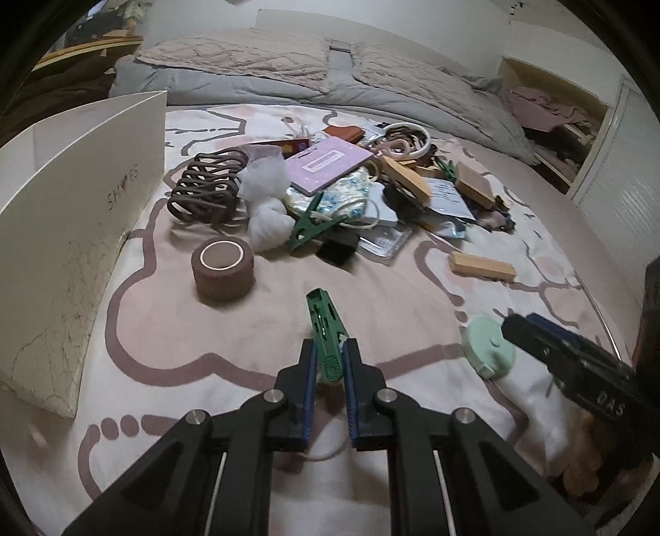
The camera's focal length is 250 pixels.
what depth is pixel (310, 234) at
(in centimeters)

roughly 19.1 centimeters

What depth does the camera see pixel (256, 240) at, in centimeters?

roughly 18.1 centimeters

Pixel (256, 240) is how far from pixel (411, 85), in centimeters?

roughly 97.2 centimeters

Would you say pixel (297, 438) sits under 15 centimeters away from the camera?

yes

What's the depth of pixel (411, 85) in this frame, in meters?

roughly 0.709 meters

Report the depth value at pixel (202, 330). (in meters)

roughly 0.140 meters

